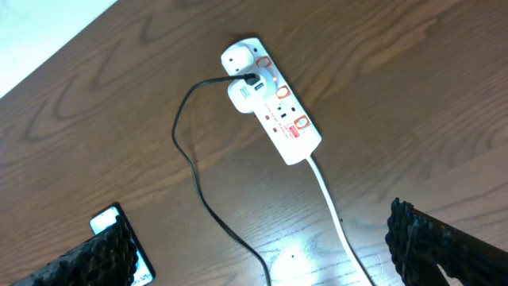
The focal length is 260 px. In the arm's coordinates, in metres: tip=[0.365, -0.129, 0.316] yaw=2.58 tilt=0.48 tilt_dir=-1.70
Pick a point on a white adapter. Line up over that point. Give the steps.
White adapter: pixel (262, 95)
Where the gripper would land: (295, 165)
Gap right in the picture ≈ -0.043 m
Gap up in the picture ≈ 0.100 m
Picture right, in the arm's axes = (cos(yaw), sin(yaw)) = (cos(2.58), sin(2.58)) = (-0.846, 0.533)
Picture up, in the arm's axes = (-sin(yaw), cos(yaw)) = (-0.533, -0.846)
Move = gap right × picture right + gap up × picture up = -0.043 × (-0.846, 0.533) + 0.100 × (-0.533, -0.846) = (-0.017, -0.108) m
Goal = tip + move = (0.365, -0.129) + (-0.017, -0.108) = (0.348, -0.237) m
Length of the move = √((-0.017)² + (-0.108)²) = 0.109 m
Lined up to begin with (within 0.02 m)? 0.109 ≥ 0.02, so no
